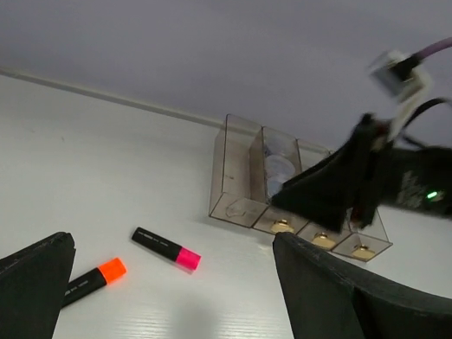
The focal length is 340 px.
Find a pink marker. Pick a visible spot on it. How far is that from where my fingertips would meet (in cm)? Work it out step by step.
Where the fingertips would meet: pixel (172, 238), depth ≈ 14.9 cm
Pink marker: pixel (172, 252), depth ≈ 49.0 cm
Ahead = object depth - fingertip depth = 49.0 - 14.9 = 34.1 cm
Right of the fingertips ≈ -1.3 cm
Down from the fingertips ≈ 5.7 cm
Total distance = √(ahead² + right² + down²) = √(34.1² + (-1.3)² + 5.7²) = 34.6 cm
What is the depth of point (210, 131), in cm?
72.0
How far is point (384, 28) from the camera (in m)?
0.61
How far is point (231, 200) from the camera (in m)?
0.53
